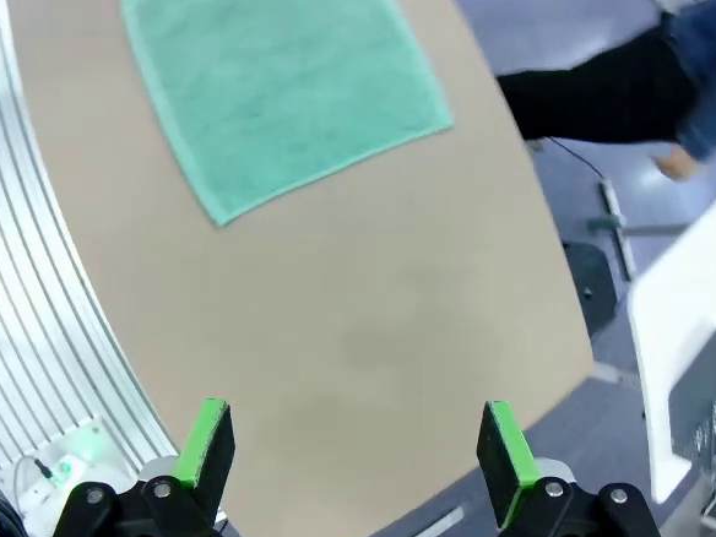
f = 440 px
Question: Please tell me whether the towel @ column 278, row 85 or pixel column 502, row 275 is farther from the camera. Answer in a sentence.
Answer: For the towel @ column 278, row 85 versus pixel column 502, row 275, the deeper object is pixel column 502, row 275.

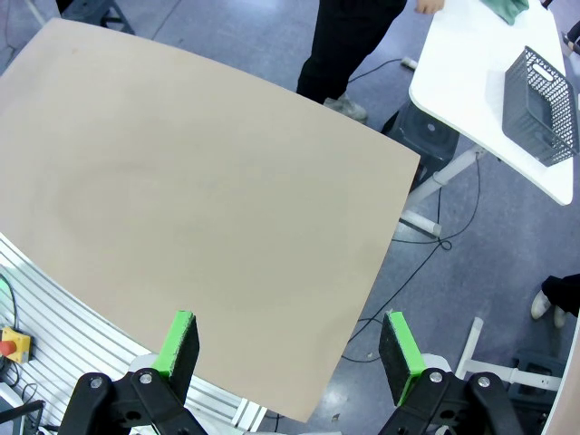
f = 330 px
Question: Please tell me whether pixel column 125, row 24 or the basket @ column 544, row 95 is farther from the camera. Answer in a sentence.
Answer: For pixel column 125, row 24 versus the basket @ column 544, row 95, the deeper object is pixel column 125, row 24.

